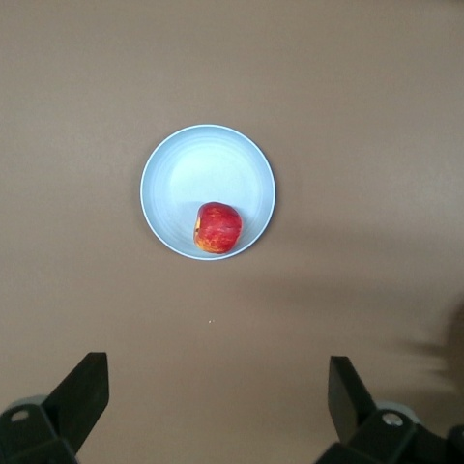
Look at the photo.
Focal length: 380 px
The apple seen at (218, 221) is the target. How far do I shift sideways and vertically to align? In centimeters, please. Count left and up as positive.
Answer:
[2, 5]
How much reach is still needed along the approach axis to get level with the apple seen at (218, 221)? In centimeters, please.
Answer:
35
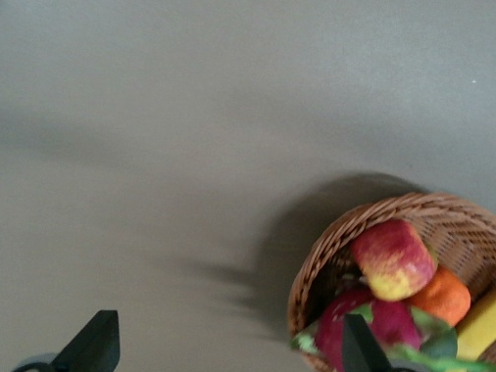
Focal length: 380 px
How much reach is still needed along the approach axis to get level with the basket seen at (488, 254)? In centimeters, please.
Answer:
27
